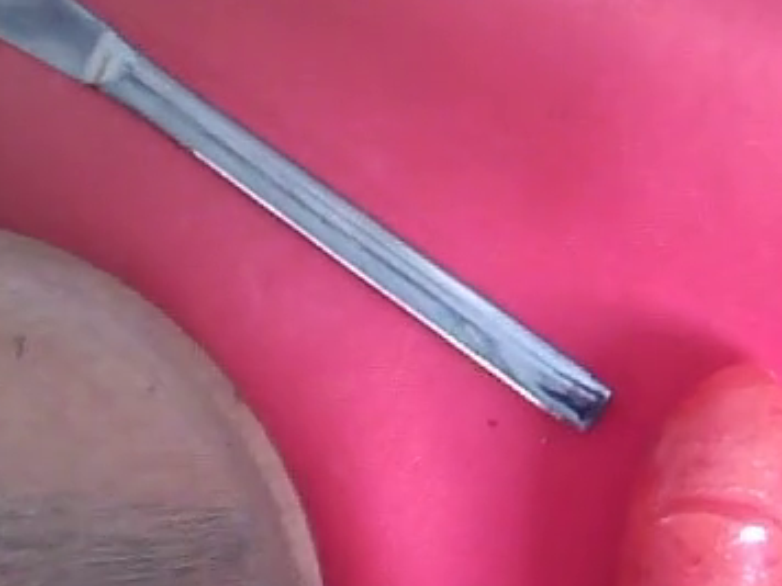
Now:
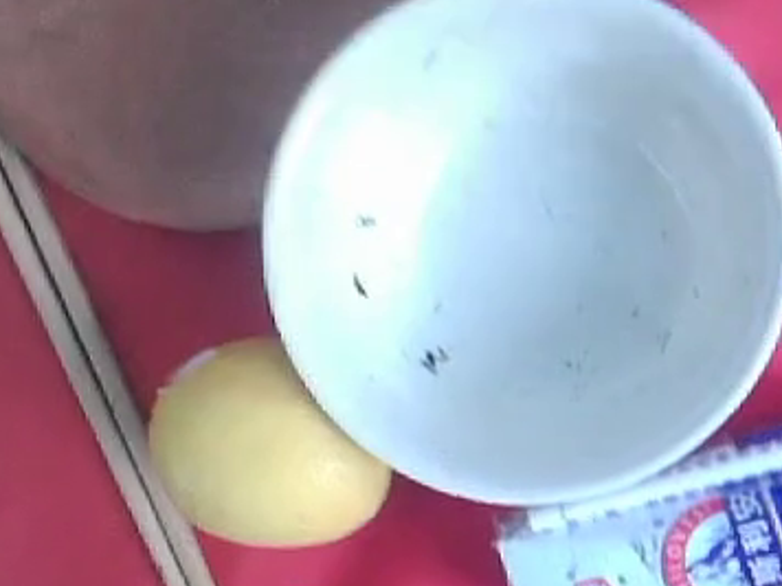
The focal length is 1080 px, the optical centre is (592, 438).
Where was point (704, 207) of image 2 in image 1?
out of view
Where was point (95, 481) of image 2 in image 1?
out of view
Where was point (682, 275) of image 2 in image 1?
out of view
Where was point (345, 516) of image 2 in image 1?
out of view
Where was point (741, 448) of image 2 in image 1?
out of view
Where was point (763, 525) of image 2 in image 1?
out of view
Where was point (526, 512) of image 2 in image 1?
out of view
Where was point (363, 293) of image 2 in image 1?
out of view
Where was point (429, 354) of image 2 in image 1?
out of view
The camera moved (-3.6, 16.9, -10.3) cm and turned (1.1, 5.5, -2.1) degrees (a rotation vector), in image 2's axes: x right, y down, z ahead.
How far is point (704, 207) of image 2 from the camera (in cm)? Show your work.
Match in image 1: out of view, so can't triangulate
Depth ≈ 29.5 cm
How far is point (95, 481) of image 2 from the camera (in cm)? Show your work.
Match in image 1: out of view, so can't triangulate
Depth ≈ 32.6 cm
